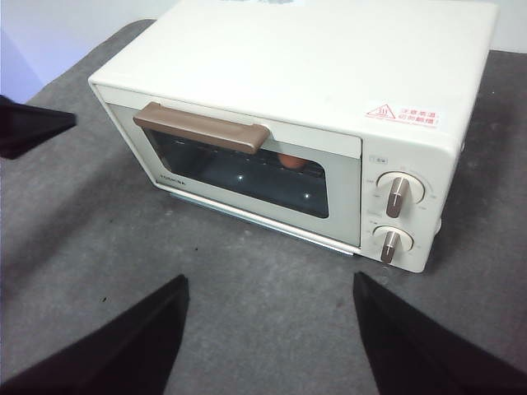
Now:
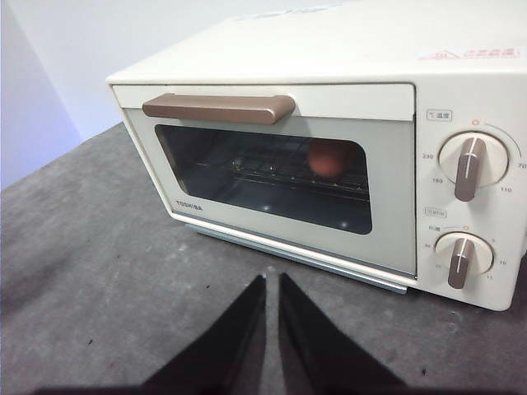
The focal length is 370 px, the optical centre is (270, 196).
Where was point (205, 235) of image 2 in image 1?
[187, 202]
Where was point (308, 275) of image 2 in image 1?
[278, 239]
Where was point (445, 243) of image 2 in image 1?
[380, 232]
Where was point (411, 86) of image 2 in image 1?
[359, 139]
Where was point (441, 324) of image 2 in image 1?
[376, 278]
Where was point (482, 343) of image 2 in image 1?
[403, 292]
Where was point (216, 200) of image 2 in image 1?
[197, 180]
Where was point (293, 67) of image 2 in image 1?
[267, 101]
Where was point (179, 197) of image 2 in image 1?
[164, 173]
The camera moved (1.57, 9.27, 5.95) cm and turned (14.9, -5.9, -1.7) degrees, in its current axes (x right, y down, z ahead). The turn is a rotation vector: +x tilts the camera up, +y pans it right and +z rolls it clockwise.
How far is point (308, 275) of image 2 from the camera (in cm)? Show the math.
Match in image 1: (278, 239)
Lens distortion: small
Without the rotation = (278, 239) rotated by (-14.9, 5.9, 1.7) degrees = (316, 344)
Disparity in y = 344 - 275 = 69 px
Pixels from centre = 344 - 196 = 148 px
Depth = (focal length · move down - pixels from centre · move ahead) / disparity = (370 · 9.27 - 148 · 5.95) / 69 = (3429.9 - 880.6) / 69 = 2549.3 / 69 = 36.9 cm
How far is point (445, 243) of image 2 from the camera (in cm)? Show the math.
Match in image 1: (380, 232)
Lens distortion: small
Without the rotation = (380, 232) rotated by (-14.9, 5.9, 1.7) degrees = (429, 342)
Disparity in y = 342 - 243 = 99 px
Pixels from centre = 342 - 196 = 146 px
Depth = (focal length · move down - pixels from centre · move ahead) / disparity = (370 · 9.27 - 146 · 5.95) / 99 = (3429.9 - 868.7) / 99 = 2561.2 / 99 = 25.9 cm
